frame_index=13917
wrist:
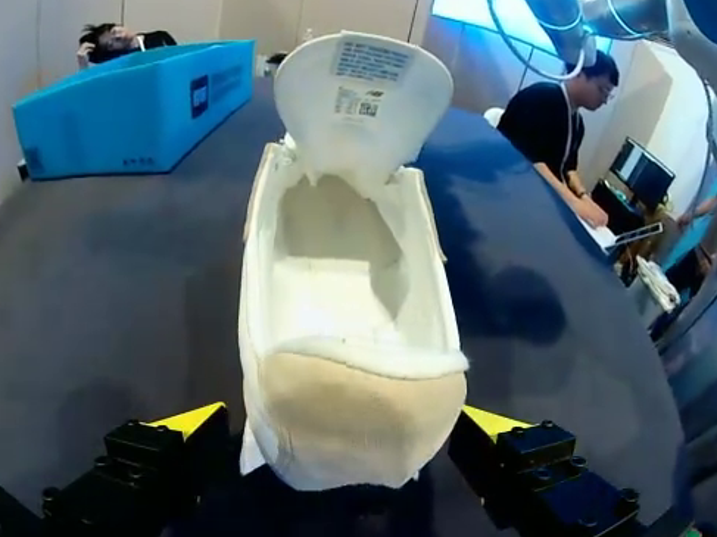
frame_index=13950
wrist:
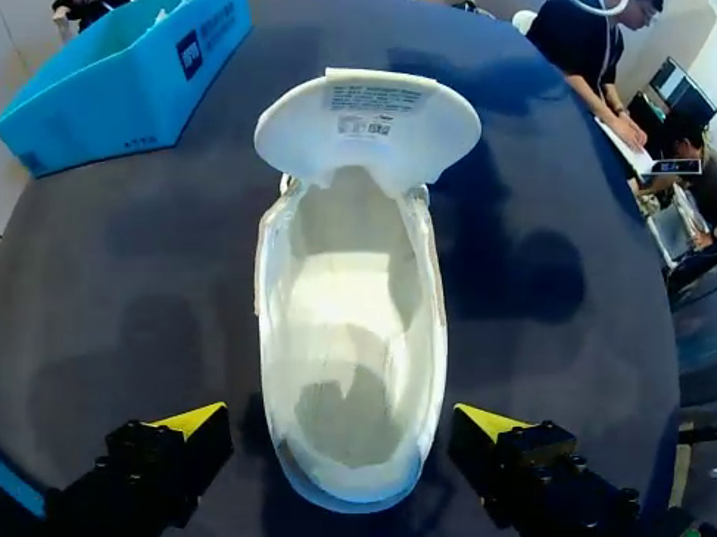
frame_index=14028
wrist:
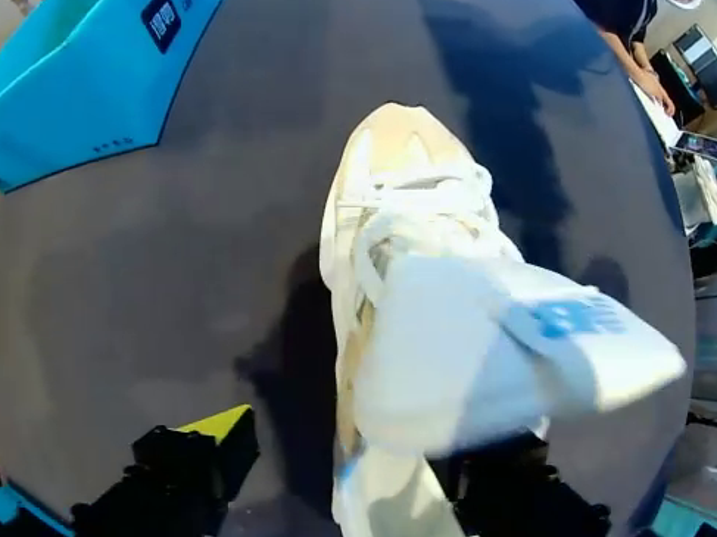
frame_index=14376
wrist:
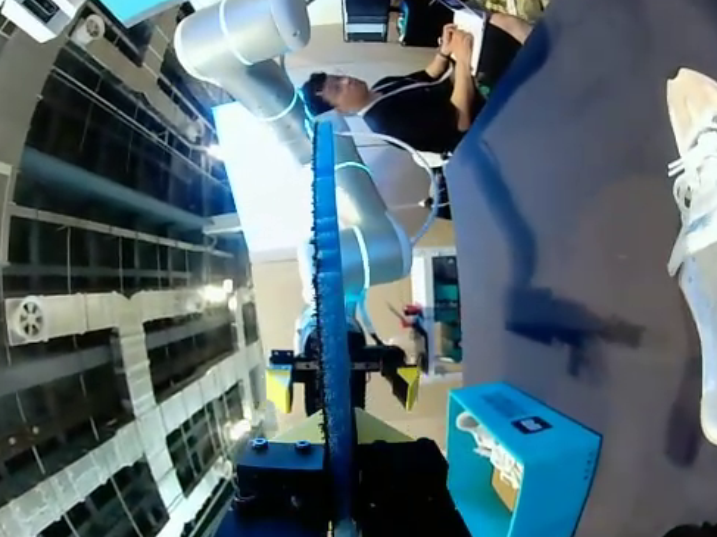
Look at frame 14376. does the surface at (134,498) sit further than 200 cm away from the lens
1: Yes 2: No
1
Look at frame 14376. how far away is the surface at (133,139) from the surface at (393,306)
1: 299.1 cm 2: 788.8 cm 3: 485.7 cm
3
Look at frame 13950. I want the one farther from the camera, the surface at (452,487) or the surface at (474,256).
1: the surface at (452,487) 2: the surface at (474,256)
2
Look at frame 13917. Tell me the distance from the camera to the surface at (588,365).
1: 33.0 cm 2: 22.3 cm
2
